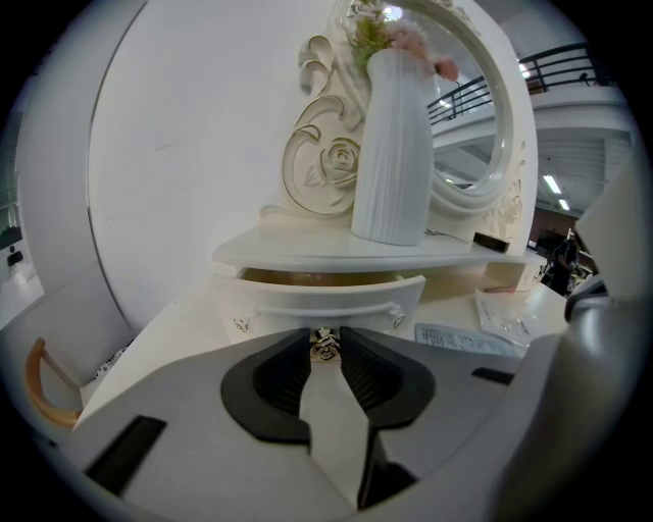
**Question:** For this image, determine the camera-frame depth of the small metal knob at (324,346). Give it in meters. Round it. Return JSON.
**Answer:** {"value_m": 0.10}

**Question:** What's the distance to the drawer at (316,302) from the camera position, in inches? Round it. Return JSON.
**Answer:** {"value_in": 4}

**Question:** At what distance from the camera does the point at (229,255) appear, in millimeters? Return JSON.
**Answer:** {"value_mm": 111}

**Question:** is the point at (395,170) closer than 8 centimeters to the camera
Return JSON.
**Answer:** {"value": false}

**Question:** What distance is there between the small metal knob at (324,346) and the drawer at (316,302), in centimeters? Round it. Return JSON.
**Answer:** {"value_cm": 3}

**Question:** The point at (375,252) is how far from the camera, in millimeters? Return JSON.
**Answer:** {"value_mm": 129}

